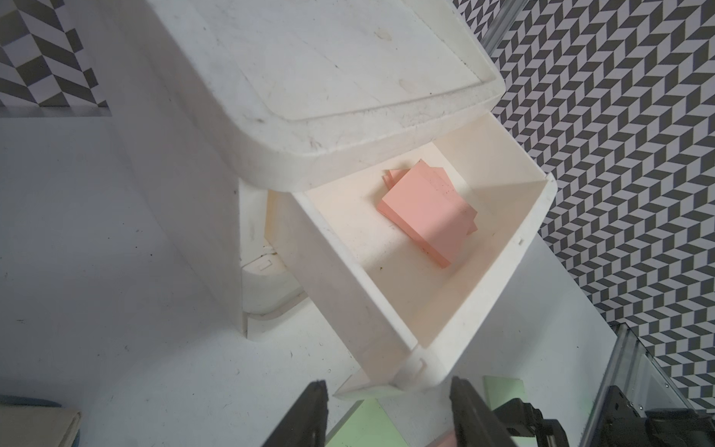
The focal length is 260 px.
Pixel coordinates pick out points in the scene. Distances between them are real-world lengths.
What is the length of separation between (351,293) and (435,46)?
248 mm

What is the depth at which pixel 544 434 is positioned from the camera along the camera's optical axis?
21.0 cm

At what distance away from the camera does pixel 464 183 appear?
29.8 cm

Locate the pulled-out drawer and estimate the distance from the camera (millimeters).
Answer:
[347,304], 122 millimeters

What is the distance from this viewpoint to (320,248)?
0.118m

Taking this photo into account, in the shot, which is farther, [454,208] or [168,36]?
[454,208]

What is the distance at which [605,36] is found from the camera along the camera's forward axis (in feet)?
1.664

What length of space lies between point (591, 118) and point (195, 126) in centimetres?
75.5

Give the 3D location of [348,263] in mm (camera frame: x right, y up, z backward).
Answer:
(-3, -17, -110)

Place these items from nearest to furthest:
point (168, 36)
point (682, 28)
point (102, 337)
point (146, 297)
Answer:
point (168, 36), point (102, 337), point (146, 297), point (682, 28)

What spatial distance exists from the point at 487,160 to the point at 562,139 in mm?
496

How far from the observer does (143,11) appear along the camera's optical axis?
0.106 m

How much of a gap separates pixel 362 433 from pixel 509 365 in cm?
26.6

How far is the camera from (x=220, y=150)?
0.109 metres

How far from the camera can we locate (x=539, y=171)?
0.246 meters

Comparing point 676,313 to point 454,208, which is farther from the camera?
point 676,313

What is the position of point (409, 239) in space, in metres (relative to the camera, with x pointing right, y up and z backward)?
(0.046, -0.014, -0.217)

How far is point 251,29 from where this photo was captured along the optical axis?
0.146m
